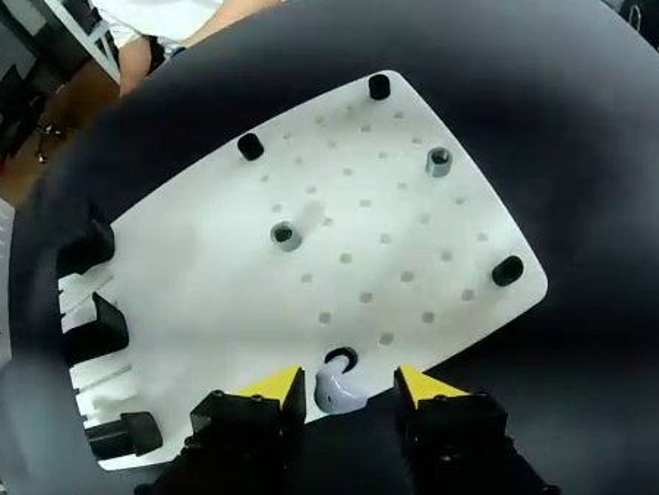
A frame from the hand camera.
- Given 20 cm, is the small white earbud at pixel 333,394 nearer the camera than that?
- Yes
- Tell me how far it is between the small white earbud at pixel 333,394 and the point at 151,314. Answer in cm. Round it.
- About 12 cm apart.
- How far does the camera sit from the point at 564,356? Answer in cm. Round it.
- Its depth is about 11 cm.
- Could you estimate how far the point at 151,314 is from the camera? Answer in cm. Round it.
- Close to 15 cm.
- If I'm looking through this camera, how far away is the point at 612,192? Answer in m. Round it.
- Its depth is about 0.12 m.
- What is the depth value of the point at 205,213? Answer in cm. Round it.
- Looks like 16 cm.
